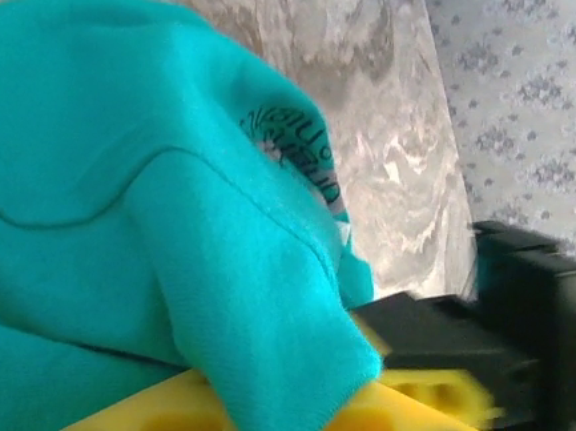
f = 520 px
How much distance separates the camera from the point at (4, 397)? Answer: 9.9 cm.
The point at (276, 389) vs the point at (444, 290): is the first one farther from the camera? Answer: No.
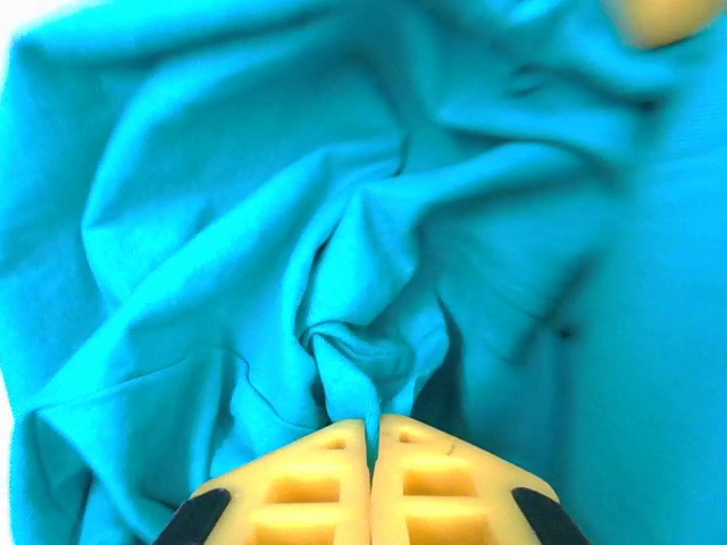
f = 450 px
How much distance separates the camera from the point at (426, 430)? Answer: 8.3 cm.
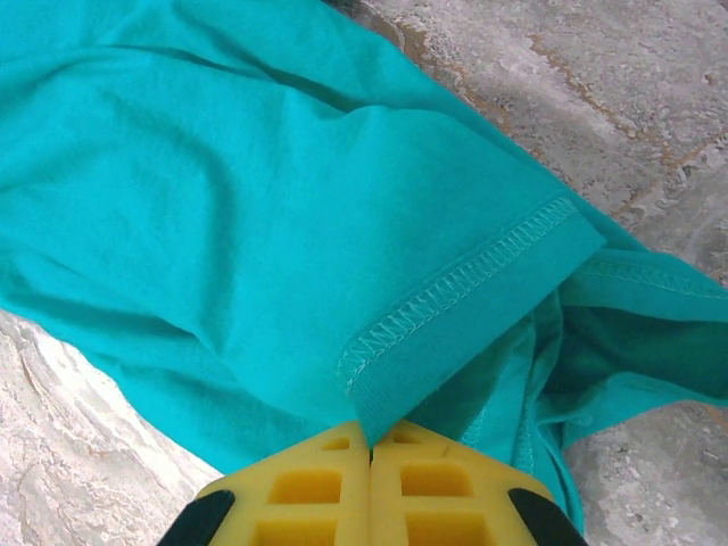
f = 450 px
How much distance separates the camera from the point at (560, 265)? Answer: 10.7 cm.
